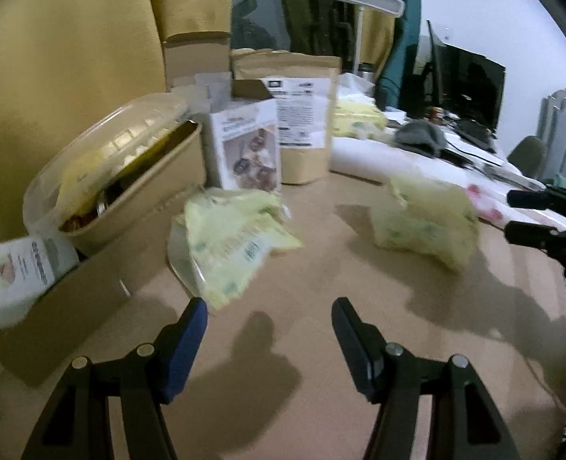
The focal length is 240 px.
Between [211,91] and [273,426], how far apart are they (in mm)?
292

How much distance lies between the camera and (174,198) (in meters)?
0.192

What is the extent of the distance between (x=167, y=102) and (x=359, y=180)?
0.277m

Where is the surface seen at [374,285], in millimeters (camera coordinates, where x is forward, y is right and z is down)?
(201, 82, 49)

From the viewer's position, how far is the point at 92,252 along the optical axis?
0.135 m

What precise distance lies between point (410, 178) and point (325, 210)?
0.362 ft

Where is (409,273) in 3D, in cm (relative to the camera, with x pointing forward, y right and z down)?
(21.0, 12.4, 4.1)

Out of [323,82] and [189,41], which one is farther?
[323,82]

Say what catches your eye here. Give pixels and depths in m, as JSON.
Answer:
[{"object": "lidded food container", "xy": [119, 168], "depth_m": 0.136}]

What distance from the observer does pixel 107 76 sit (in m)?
0.154

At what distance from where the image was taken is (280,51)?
0.810 ft

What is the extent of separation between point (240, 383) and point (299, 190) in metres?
0.249

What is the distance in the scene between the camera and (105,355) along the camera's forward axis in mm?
137

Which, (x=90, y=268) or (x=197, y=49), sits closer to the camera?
(x=90, y=268)

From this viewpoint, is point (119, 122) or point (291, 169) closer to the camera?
point (119, 122)

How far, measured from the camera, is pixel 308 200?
1.000ft

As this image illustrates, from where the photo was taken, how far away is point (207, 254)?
18.3 centimetres

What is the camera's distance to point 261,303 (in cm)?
18.9
